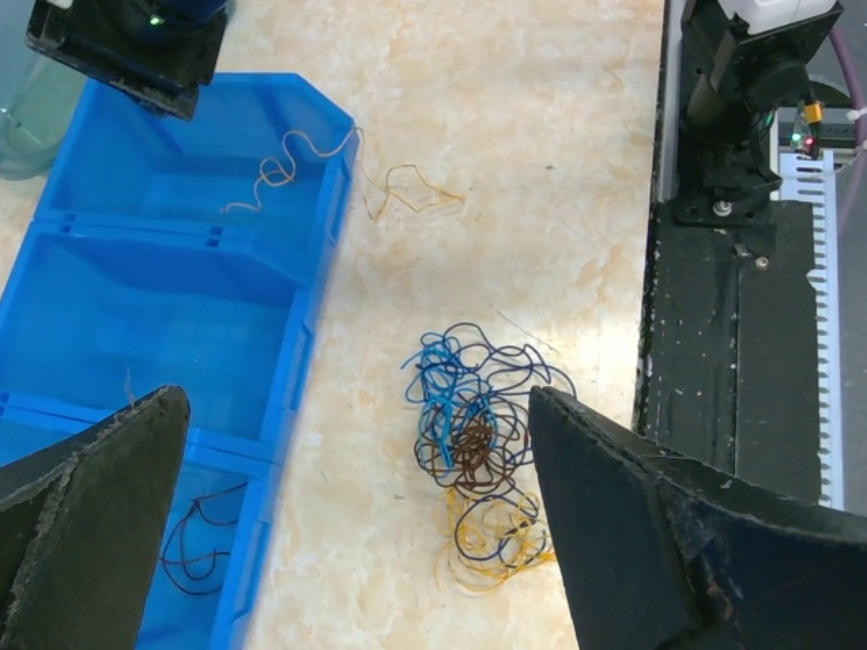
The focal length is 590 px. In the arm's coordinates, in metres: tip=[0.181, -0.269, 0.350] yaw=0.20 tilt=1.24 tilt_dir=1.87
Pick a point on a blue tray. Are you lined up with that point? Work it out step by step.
Blue tray: at (313, 290)
Where the gripper would land if it went straight down: (466, 496)
Offset right in the picture ≈ -0.108 m
Offset up in the picture ≈ 0.160 m
Picture right, in the arm's axes = (cos(yaw), sin(yaw)) = (cos(0.20), sin(0.20)) = (0.980, 0.199)
Picture up, in the arm's axes = (-sin(yaw), cos(yaw)) = (-0.199, 0.980)
Move = offset right × picture right + offset up × picture up = -0.108 × (0.980, 0.199) + 0.160 × (-0.199, 0.980) = (-0.138, 0.135) m
New position = tip + move = (0.181, -0.269) + (-0.138, 0.135) = (0.043, -0.134) m
Length of the move = √((-0.138)² + 0.135²) = 0.193 m
Lined up (within 0.02 m)? 0.193 ≥ 0.02, so no
